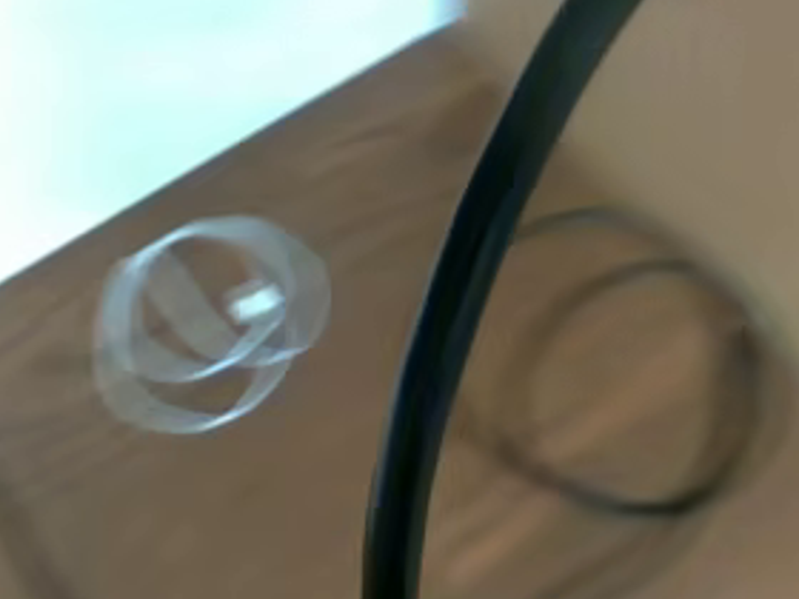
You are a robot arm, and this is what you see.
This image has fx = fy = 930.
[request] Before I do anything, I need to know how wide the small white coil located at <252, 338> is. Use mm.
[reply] 156mm.
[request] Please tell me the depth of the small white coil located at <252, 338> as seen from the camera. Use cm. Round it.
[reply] 62cm.
